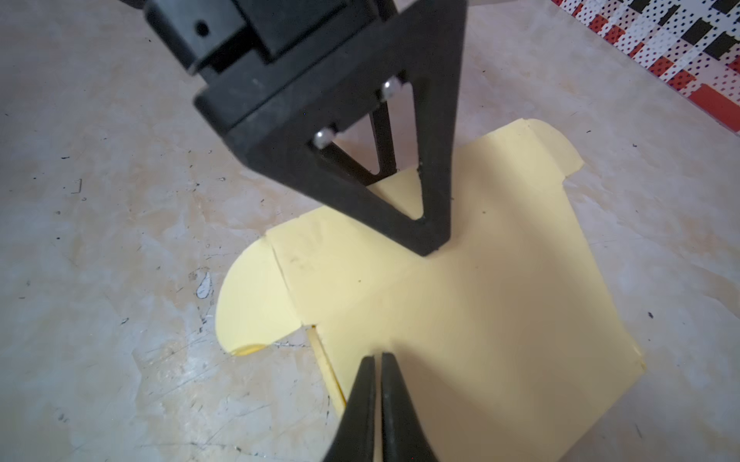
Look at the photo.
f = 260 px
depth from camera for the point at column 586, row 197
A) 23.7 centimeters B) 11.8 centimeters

A) 23.7 centimeters

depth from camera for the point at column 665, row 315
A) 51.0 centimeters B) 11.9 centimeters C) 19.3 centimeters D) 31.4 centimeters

C) 19.3 centimeters

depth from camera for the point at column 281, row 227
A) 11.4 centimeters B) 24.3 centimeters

A) 11.4 centimeters

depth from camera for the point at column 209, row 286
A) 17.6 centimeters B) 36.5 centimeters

A) 17.6 centimeters

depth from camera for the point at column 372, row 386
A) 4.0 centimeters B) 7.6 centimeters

B) 7.6 centimeters

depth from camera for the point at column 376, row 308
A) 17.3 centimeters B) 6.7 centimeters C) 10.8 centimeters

C) 10.8 centimeters

